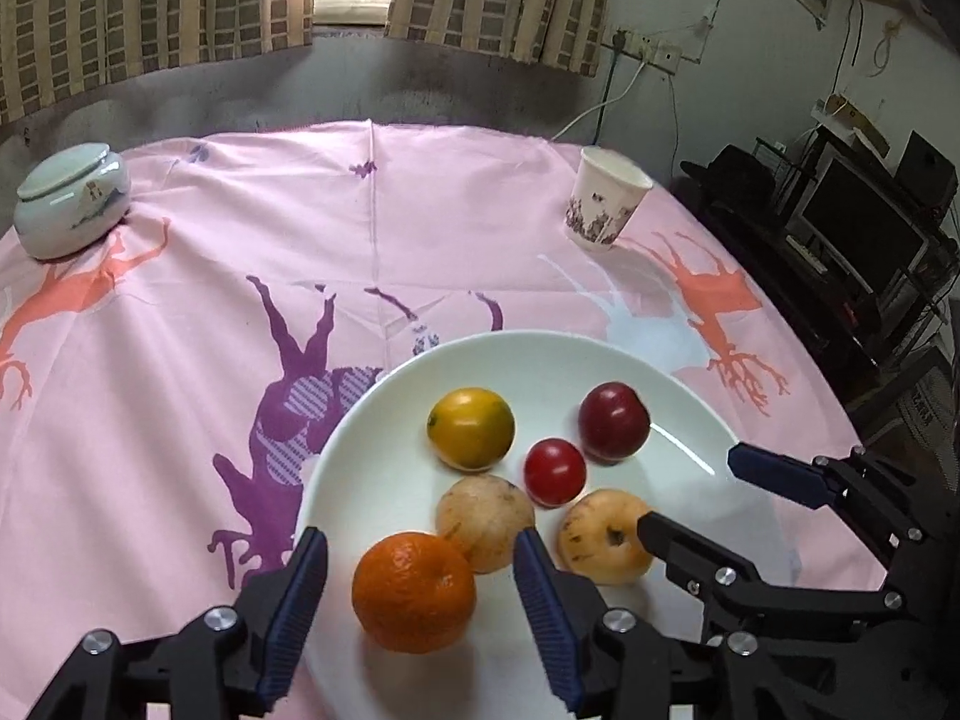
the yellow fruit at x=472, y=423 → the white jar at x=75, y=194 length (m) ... 0.401
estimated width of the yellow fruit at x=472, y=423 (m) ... 0.039
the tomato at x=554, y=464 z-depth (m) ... 0.195
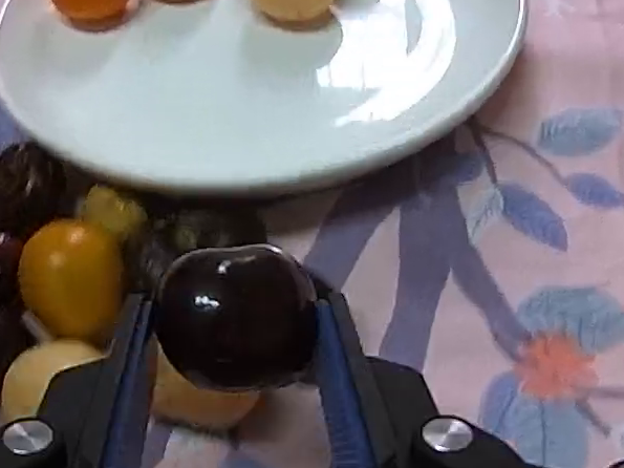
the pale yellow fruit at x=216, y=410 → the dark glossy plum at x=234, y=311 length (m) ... 0.075
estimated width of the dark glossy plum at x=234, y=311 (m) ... 0.031
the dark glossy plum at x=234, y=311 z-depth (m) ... 0.116
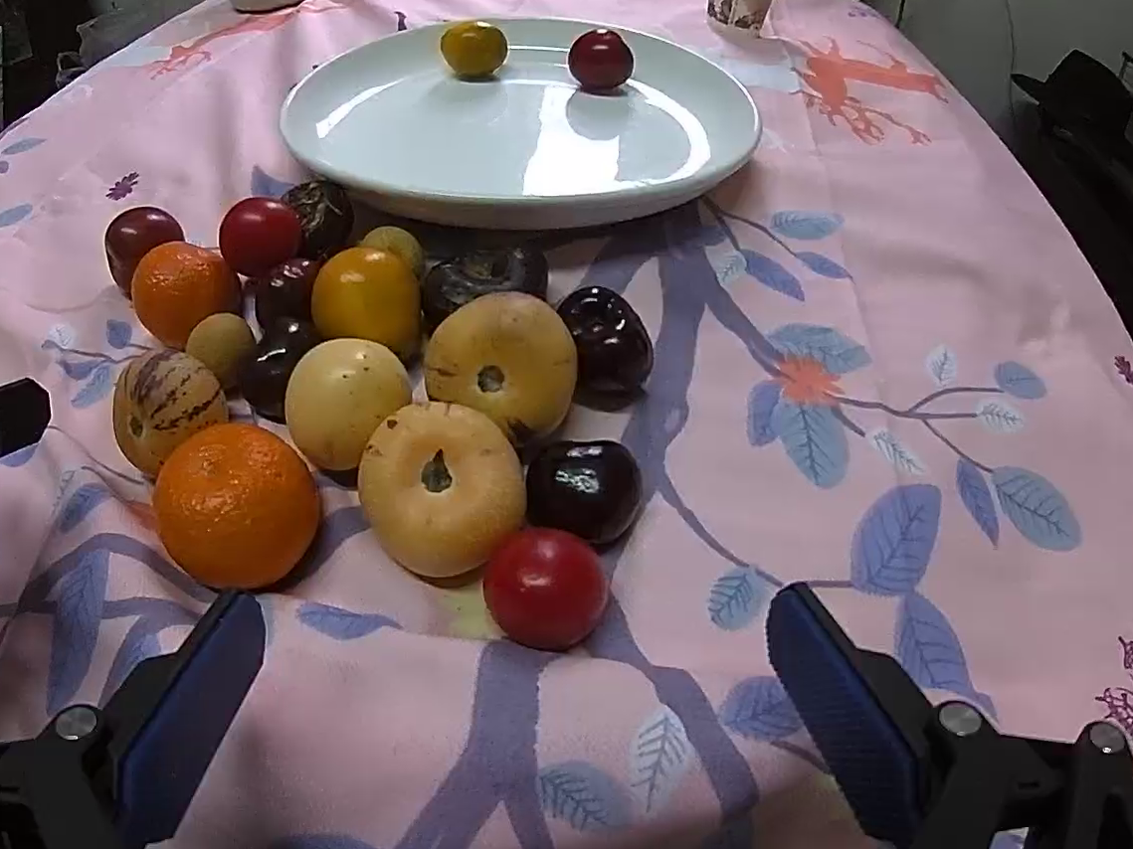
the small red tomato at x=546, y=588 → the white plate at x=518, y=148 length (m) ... 0.240
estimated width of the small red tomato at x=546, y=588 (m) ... 0.030
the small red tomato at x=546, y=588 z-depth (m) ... 0.138
